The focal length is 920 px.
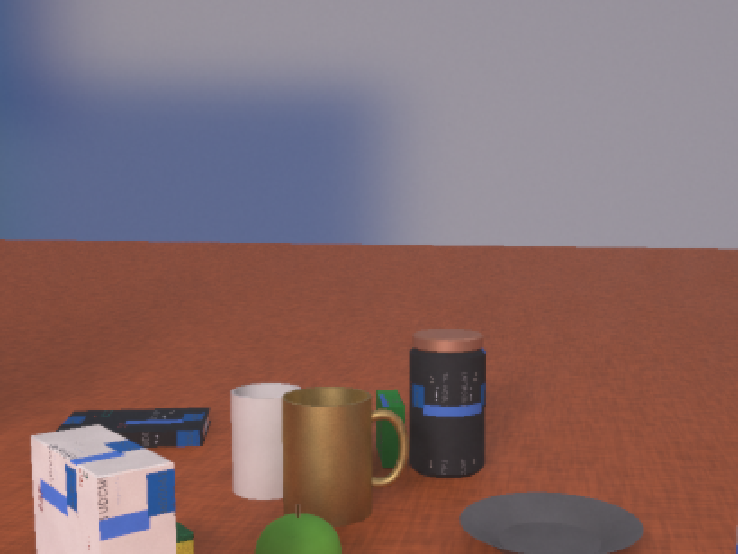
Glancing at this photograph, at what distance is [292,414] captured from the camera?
0.847m

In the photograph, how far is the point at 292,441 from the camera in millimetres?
850

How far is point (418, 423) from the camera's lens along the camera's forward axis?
99.0cm

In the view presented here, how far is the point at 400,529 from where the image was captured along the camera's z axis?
837 millimetres

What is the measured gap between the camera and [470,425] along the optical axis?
0.980m

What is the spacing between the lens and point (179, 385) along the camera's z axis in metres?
1.469

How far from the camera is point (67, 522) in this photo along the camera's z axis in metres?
0.458

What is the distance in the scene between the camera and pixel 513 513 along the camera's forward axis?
847mm

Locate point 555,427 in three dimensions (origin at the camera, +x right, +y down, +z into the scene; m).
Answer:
(0.245, 0.198, 1.199)

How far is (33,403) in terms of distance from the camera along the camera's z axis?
1.350 metres

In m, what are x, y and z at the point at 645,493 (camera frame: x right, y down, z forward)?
(0.283, 0.223, 0.931)

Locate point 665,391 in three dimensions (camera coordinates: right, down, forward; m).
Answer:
(0.459, 0.178, 1.412)

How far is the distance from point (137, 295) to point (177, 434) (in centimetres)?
166.8
